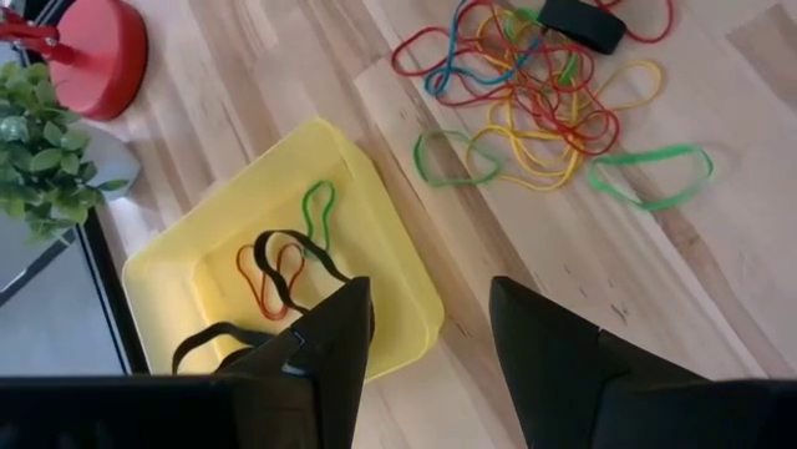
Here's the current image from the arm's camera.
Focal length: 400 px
Q1. In the direction the fingers point, how far is the plant ahead of the jaws? Round it.
A1. 25 centimeters in the pointing direction.

Q2. In the direction the fingers point, how far is the yellow bin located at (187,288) ahead of the jaws? Round it.
A2. 27 centimeters in the pointing direction.

Q3. hmm, the yellow bin... left of my hand or right?
A3. Left, judging by the image.

Q4. Does aligning the hand with the plant involve moving right? Yes or no?
A4. No

